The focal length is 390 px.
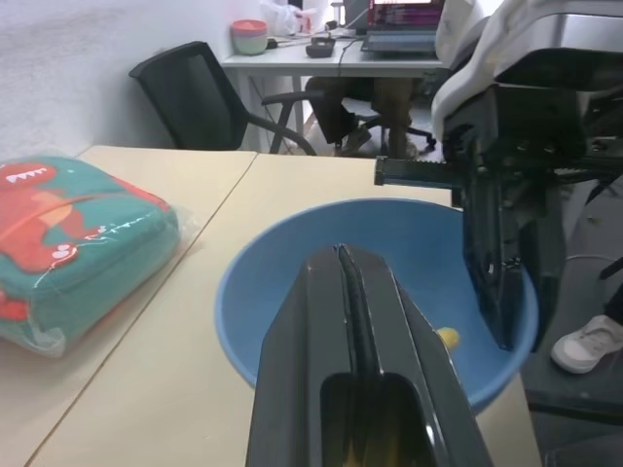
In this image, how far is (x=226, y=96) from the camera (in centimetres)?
111.0

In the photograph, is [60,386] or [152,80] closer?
[60,386]

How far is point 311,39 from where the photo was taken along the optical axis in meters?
1.37

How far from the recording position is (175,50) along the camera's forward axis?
950mm

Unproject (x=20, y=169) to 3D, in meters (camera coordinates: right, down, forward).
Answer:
(-0.361, -0.081, 0.473)

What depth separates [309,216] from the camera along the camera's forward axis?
0.810ft

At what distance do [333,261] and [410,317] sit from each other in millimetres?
20

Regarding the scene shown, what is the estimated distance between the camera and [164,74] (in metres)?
0.91

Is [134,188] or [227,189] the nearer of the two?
[134,188]

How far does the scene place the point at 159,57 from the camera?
0.91 metres

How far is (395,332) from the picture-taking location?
6.3 cm

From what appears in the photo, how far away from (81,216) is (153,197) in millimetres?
92

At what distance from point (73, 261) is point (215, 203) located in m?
0.26

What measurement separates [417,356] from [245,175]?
63.9 centimetres

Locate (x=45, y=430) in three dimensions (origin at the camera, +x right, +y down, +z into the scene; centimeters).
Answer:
(-22.5, 16.7, 32.2)

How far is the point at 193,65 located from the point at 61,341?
33.36 inches

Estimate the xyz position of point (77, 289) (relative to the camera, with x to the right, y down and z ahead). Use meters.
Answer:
(-0.220, 0.052, 0.358)

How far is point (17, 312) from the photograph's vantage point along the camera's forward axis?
331mm

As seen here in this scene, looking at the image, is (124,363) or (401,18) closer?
(124,363)

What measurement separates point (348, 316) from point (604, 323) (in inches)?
50.09

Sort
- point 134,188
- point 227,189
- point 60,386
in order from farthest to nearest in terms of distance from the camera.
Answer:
point 227,189
point 134,188
point 60,386

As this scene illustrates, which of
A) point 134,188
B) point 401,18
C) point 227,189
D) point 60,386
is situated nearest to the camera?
point 60,386

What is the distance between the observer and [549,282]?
0.478 ft
